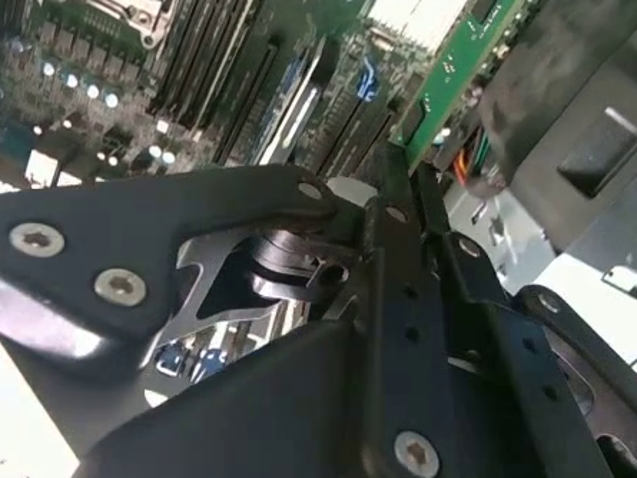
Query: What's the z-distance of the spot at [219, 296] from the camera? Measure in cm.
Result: 11.0 centimetres
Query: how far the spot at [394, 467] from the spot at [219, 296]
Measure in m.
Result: 0.055 metres
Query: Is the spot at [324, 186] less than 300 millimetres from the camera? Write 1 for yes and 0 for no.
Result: 1
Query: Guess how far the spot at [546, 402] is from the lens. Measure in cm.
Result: 8.3 centimetres
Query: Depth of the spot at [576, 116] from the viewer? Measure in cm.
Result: 21.6 centimetres
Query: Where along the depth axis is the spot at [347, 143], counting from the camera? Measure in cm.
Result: 36.6 centimetres
